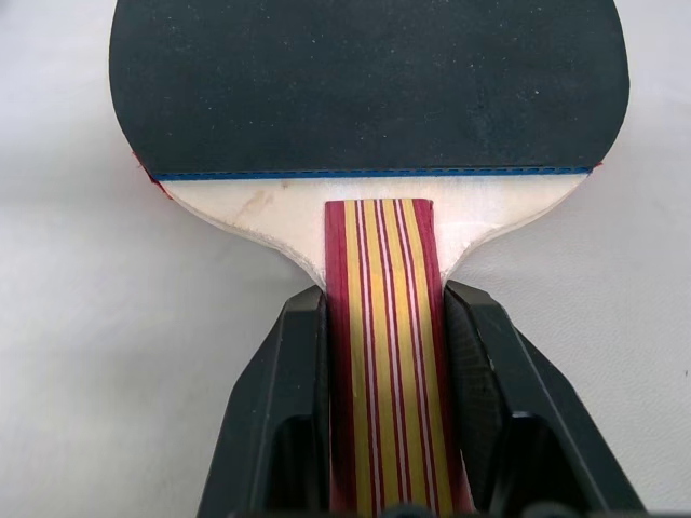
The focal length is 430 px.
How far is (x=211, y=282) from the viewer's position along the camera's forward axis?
0.12m

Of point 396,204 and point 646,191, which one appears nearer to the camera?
point 396,204

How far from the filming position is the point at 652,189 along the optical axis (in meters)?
0.13

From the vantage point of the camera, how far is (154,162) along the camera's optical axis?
0.10 m

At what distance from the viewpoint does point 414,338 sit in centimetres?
8.2

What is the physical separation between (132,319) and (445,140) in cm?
9.2

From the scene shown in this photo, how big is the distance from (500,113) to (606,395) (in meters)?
0.08

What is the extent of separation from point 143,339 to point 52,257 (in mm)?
36

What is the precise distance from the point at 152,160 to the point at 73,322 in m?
0.05

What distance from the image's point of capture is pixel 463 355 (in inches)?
2.91

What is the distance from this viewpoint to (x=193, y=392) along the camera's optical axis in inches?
4.05

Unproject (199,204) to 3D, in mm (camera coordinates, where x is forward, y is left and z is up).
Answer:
(99, 33, 13)

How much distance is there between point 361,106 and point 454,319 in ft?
0.20

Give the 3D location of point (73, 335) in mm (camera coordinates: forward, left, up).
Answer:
(107, 68, -19)

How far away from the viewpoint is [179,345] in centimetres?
10.7

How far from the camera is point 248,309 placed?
0.371ft

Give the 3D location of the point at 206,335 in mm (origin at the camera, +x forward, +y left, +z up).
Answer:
(109, 34, -19)

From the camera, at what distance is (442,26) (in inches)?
4.45

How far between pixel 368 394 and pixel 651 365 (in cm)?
8.3
